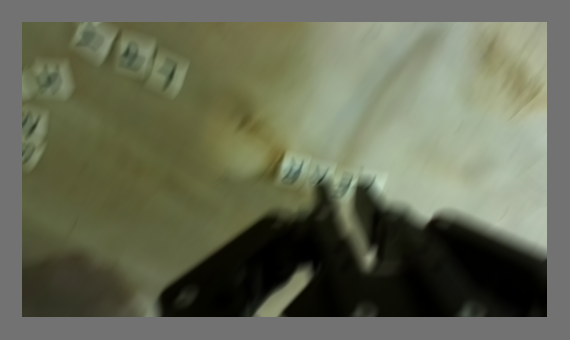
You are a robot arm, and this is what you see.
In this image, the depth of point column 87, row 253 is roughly 0.25 metres.
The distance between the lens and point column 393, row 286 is 0.09 metres.
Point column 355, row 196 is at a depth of 0.17 metres.
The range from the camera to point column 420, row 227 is 0.12 metres.
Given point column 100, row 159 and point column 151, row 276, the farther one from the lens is point column 151, row 276.
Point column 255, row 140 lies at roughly 0.21 metres from the camera.
